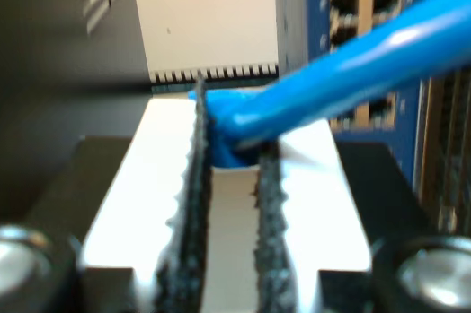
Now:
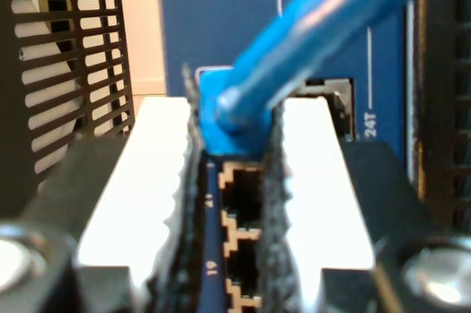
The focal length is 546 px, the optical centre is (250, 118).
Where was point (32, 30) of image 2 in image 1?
out of view
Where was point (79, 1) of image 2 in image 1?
out of view
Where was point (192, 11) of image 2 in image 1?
out of view
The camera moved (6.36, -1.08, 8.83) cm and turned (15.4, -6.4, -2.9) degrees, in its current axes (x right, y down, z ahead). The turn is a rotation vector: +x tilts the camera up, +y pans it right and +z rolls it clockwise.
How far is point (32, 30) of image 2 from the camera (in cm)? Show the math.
Match in image 1: out of view, so can't triangulate
Depth by eye ≈ 34.8 cm
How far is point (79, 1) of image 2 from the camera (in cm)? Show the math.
Match in image 1: out of view, so can't triangulate
Depth by eye ≈ 42.0 cm
